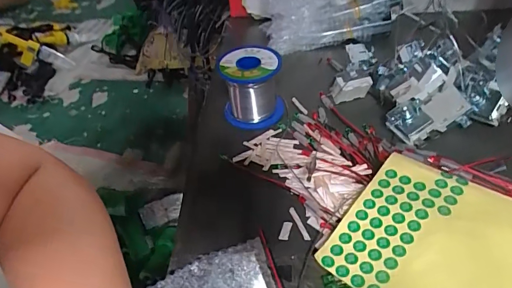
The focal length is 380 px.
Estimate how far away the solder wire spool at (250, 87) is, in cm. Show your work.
Endpoints: (250, 45), (250, 129)
Real size ≈ 9.0 cm
Size in pixels = 129 - 45 = 84 px
Depth = focal length * real size / size in pixels = 380 * 9.0 / 84 = 40.7 cm
